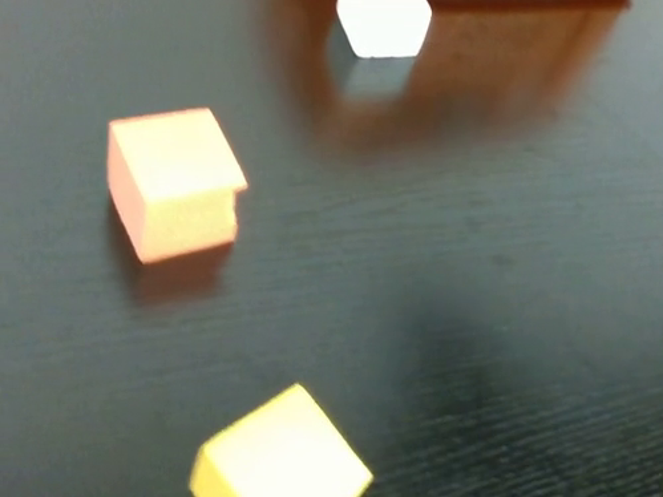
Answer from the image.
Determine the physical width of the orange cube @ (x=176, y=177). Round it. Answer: That'd be about 5 centimetres.
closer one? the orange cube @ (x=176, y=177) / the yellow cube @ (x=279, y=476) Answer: It looks like the yellow cube is nearer.
